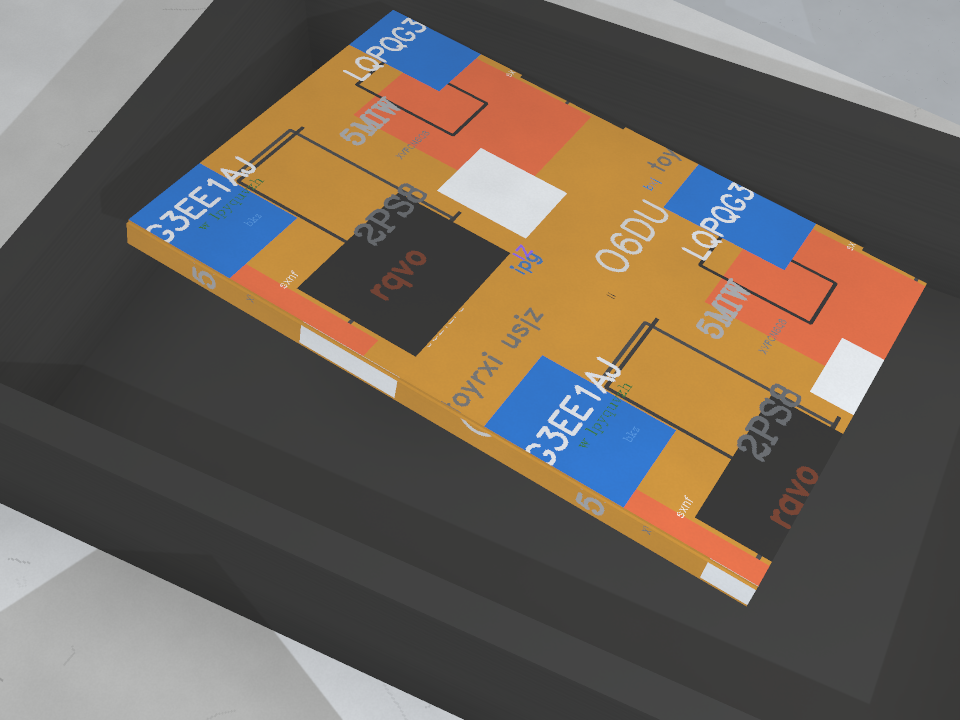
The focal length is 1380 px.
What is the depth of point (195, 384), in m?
0.538
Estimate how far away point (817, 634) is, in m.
0.484
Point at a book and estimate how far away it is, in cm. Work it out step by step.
Location: (546, 290)
Endpoints: (256, 119), (837, 443)
Span in the image = √((837 - 256)² + (443 - 119)²) = 665 px
Actual span ≈ 23.5 cm
Depth = focal length × actual span / span in the image = 1380 × 23.5 / 665 = 48.8 cm
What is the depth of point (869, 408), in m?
0.537
